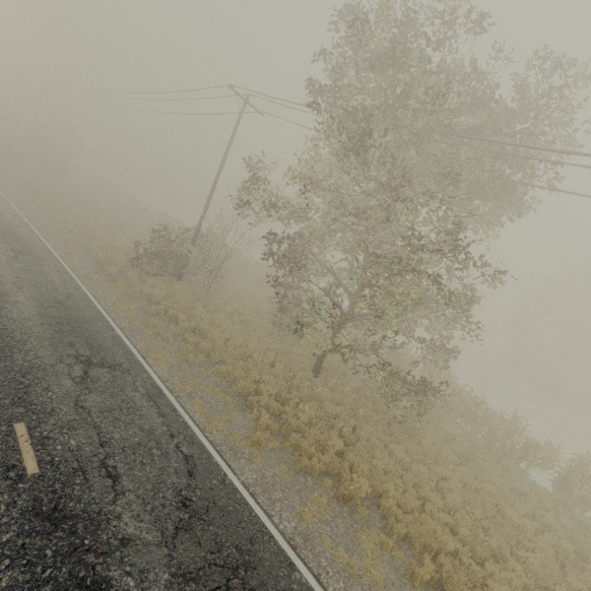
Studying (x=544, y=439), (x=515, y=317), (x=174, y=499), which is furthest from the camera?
(x=515, y=317)

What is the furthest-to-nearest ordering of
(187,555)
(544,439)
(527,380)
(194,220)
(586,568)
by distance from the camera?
(194,220) > (527,380) > (544,439) > (586,568) > (187,555)

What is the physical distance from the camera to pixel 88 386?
9.17m

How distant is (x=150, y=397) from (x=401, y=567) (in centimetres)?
788

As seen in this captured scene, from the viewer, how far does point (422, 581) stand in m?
7.35

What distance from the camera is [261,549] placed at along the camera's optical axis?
6.66m

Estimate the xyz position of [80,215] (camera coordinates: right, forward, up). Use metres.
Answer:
(-18.12, 27.91, 6.73)

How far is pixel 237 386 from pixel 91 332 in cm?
554

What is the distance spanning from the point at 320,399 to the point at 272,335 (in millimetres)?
6432

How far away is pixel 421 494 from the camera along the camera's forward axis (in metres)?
10.3

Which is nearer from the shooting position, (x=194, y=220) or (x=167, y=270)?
(x=167, y=270)

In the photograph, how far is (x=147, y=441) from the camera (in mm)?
8158

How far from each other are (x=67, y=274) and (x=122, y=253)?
654 centimetres

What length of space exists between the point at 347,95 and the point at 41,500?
12413mm

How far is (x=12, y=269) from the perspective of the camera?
14.1 meters

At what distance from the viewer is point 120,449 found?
762cm

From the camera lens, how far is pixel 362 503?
9.12 meters

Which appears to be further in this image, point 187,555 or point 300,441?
point 300,441

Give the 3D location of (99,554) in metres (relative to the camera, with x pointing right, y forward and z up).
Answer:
(-3.26, 5.52, -4.32)

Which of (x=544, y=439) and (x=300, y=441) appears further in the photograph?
(x=544, y=439)

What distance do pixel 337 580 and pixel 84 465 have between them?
580 cm
